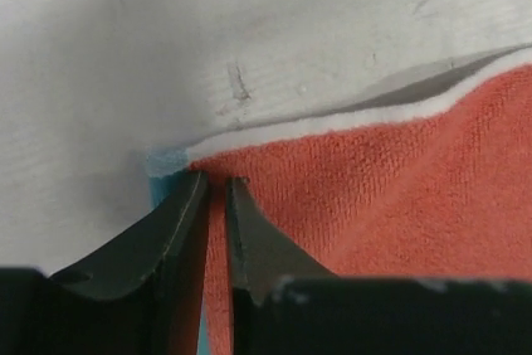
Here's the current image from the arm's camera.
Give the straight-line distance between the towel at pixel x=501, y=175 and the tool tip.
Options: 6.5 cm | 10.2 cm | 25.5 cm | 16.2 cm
10.2 cm
